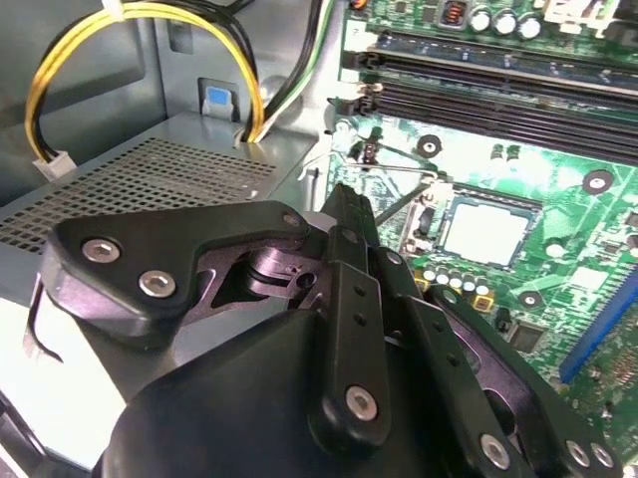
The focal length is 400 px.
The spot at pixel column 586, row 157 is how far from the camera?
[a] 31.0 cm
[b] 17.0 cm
[b] 17.0 cm

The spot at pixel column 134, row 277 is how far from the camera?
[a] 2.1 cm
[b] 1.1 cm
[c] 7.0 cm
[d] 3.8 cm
[c] 7.0 cm

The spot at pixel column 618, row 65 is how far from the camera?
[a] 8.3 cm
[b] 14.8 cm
[b] 14.8 cm

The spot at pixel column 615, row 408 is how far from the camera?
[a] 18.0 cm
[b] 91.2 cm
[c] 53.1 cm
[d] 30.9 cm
[a] 18.0 cm

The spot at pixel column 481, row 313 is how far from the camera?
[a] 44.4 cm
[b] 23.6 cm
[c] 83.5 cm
[b] 23.6 cm

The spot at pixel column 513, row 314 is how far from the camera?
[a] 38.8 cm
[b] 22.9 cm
[b] 22.9 cm

